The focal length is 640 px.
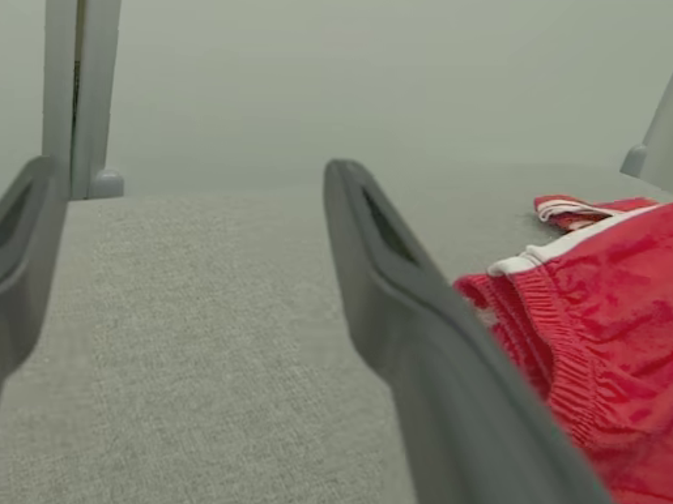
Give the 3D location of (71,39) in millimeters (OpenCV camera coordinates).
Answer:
(-273, -221, 609)

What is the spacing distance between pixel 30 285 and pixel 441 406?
5.1 centimetres

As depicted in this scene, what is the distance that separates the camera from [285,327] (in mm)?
343

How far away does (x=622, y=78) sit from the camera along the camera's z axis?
1109mm

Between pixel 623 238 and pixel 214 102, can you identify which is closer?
pixel 623 238

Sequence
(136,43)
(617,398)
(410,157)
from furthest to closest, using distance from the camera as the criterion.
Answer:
(410,157), (136,43), (617,398)

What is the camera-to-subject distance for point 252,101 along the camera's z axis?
76.7 cm

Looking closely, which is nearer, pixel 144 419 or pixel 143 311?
pixel 144 419

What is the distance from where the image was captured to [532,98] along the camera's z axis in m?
1.02

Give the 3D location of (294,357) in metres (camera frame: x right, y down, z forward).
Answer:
(-0.021, 0.050, 0.326)

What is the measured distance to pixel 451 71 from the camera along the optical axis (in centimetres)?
91.0

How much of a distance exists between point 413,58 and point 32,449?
73.7 cm

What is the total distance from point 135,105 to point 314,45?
23.4 cm

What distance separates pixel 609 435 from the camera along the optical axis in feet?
0.94

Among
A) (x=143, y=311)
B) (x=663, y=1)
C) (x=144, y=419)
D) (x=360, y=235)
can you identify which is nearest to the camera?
(x=360, y=235)

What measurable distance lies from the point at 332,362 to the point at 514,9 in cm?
73.4

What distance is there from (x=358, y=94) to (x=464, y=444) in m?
0.81

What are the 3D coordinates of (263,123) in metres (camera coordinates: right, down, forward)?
(-0.089, -0.161, 0.795)

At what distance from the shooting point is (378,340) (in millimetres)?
89

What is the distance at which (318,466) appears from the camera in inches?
10.96

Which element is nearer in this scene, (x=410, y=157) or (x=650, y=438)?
(x=650, y=438)

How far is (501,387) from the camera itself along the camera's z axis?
77mm
